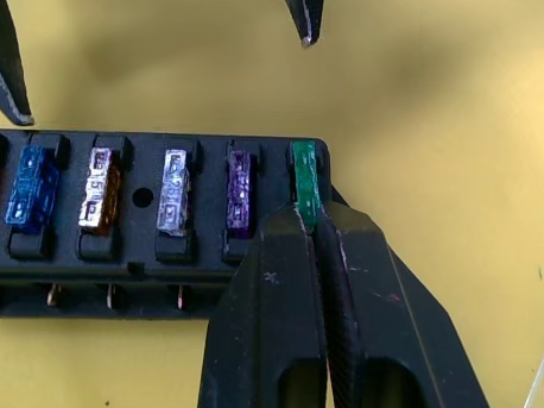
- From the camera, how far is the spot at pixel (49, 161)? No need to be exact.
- 11 centimetres.
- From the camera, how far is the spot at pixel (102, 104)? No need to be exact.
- 14 centimetres.
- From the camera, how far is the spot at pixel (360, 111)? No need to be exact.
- 15 centimetres.
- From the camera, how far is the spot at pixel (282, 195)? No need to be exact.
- 11 centimetres.
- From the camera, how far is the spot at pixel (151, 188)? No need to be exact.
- 11 centimetres.
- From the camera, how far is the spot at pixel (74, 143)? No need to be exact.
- 12 centimetres.
